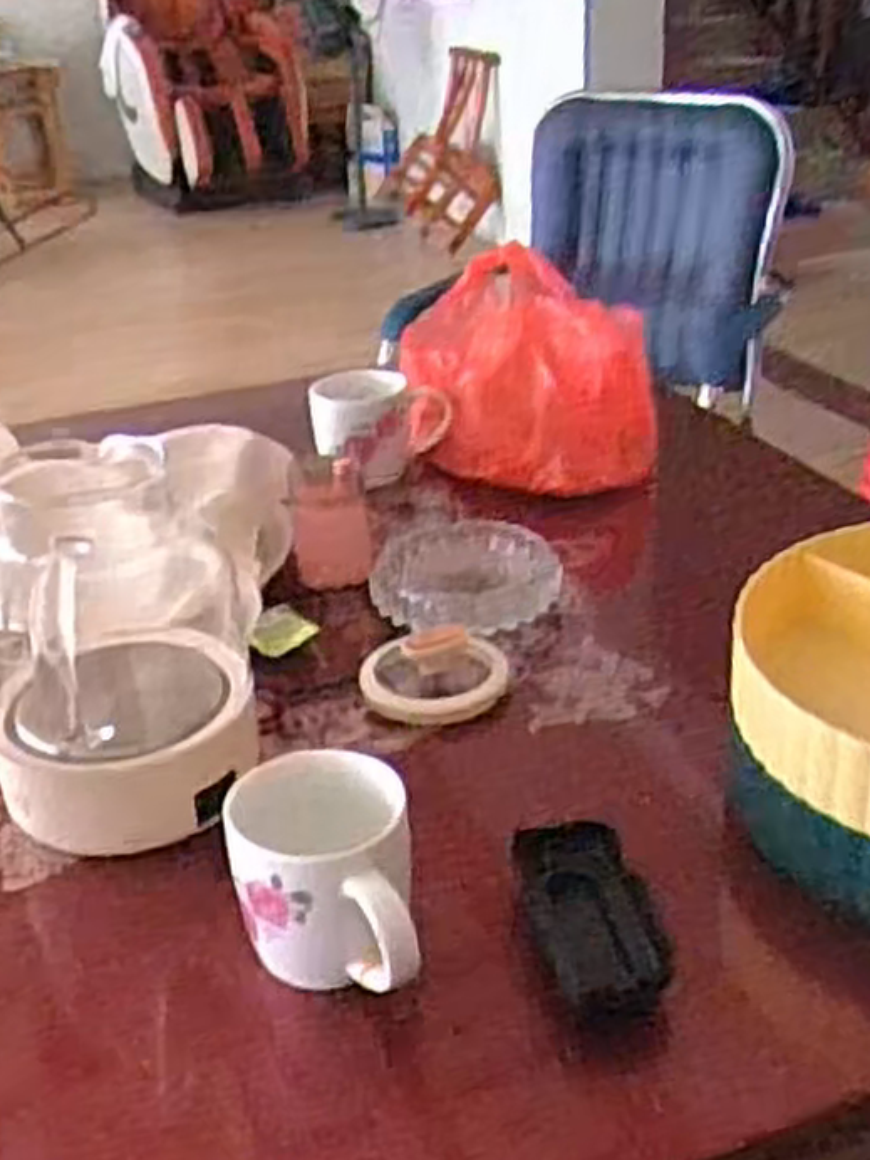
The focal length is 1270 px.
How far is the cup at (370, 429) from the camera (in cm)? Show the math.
Opposite edges: (310, 423), (450, 423)
Real span ≈ 11.9 cm
Span in the image = 450 − 310 = 140 px
Depth = focal length × real span ÷ span in the image = 1270 × 11.9 ÷ 140 = 108.0 cm
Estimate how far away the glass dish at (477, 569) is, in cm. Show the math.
Opposite edges: (370, 573), (563, 585)
Real span ≈ 13.6 cm
Span in the image = √((563 − 370)² + (585 − 573)²) = 193 px
Depth = focal length × real span ÷ span in the image = 1270 × 13.6 ÷ 193 = 89.5 cm
